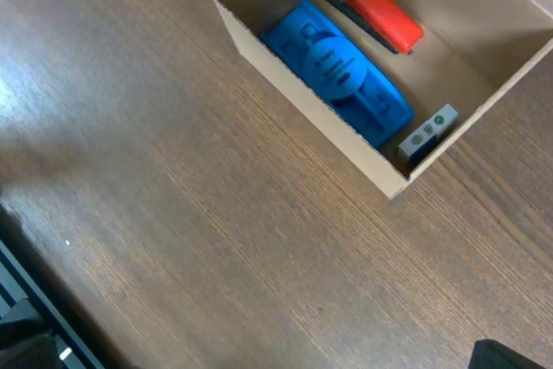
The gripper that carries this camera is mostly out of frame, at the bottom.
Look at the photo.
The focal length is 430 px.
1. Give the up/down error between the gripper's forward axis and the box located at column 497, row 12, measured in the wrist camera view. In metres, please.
0.068 metres up
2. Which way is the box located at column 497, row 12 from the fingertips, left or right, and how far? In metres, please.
0.158 metres right
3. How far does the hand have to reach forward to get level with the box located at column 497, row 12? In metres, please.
0.250 metres
